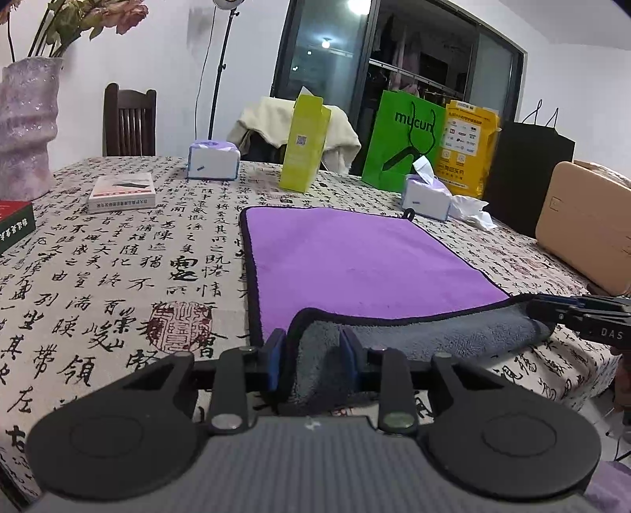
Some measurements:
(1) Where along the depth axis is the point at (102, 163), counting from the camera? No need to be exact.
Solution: Approximately 566 mm.
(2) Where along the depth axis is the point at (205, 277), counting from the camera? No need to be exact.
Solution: Approximately 227 mm.
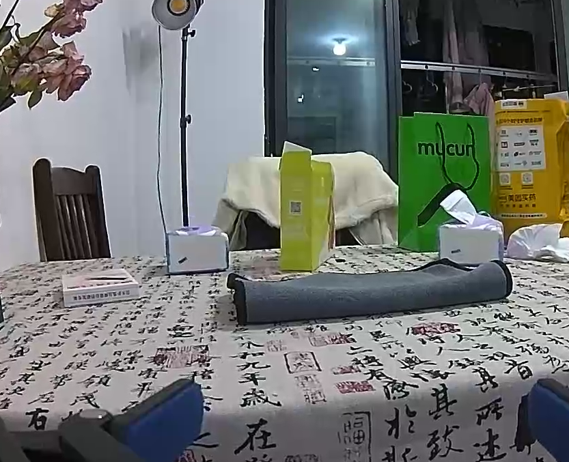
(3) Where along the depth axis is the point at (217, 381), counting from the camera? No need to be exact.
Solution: Approximately 328 mm.
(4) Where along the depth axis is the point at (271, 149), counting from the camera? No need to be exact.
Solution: Approximately 2418 mm.
